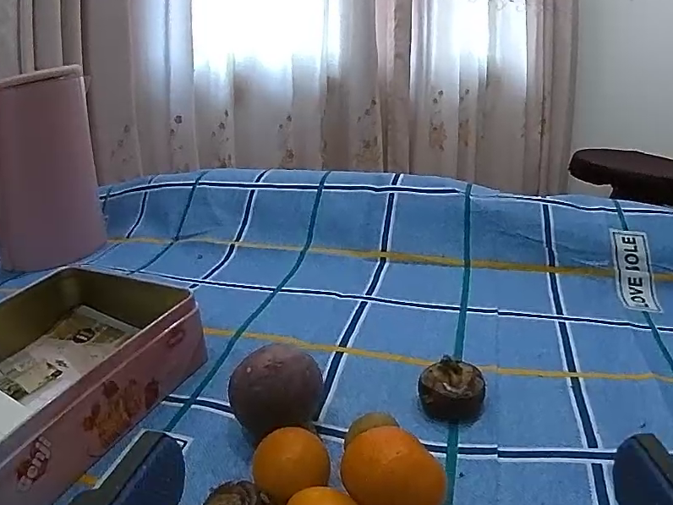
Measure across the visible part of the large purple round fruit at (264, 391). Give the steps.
Actual size ≈ 5.0 cm
Edges: (229, 401), (322, 375)
Size in the image = sqrt((322 - 229)^2 + (401 - 375)^2) = 97 px
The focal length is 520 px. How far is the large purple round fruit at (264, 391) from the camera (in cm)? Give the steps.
Distance from the camera = focal length * actual size / size in the image = 520 * 5.0 / 97 = 26.8 cm
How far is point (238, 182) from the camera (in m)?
0.557
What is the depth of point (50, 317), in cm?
35.1
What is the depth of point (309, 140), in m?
1.460
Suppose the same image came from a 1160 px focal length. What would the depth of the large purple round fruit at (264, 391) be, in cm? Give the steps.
Distance from the camera = focal length * actual size / size in the image = 1160 * 5.0 / 97 = 59.8 cm
